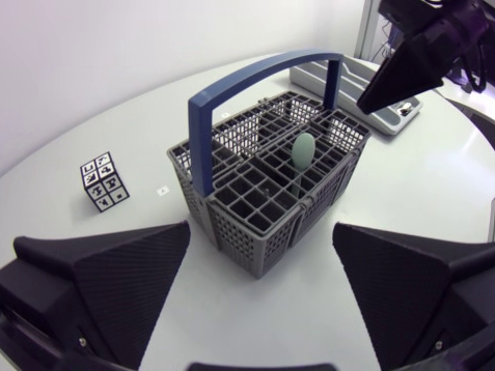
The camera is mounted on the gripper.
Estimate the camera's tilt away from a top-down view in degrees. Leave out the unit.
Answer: 40
